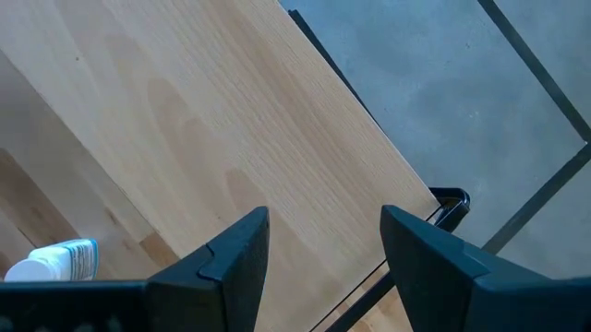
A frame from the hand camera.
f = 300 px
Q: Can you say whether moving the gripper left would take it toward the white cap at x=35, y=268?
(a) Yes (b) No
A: a
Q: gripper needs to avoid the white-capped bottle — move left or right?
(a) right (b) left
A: a
